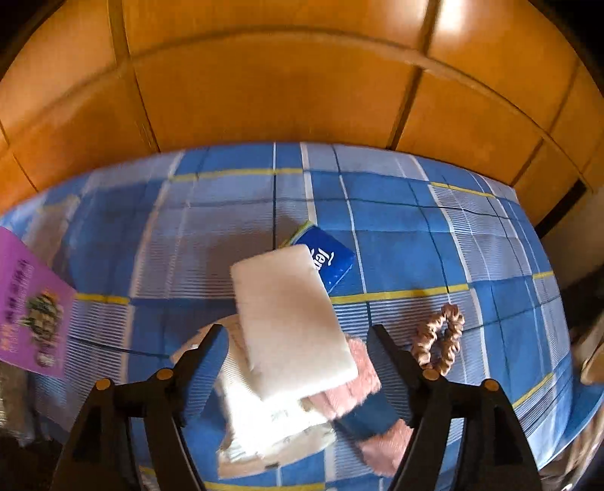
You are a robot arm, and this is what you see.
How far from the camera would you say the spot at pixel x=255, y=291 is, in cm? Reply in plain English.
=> The distance from the camera to the spot at pixel x=255, y=291 is 14.3 centimeters.
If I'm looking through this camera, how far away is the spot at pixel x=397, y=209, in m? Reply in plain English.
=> In this image, the depth of the spot at pixel x=397, y=209 is roughly 0.243 meters.
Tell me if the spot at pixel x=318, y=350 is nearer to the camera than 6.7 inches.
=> yes
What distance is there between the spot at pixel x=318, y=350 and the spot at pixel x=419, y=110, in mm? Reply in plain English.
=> The direct distance between the spot at pixel x=318, y=350 and the spot at pixel x=419, y=110 works out to 353 millimeters.
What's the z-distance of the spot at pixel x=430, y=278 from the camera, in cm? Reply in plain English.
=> The spot at pixel x=430, y=278 is at a depth of 20.4 centimeters.
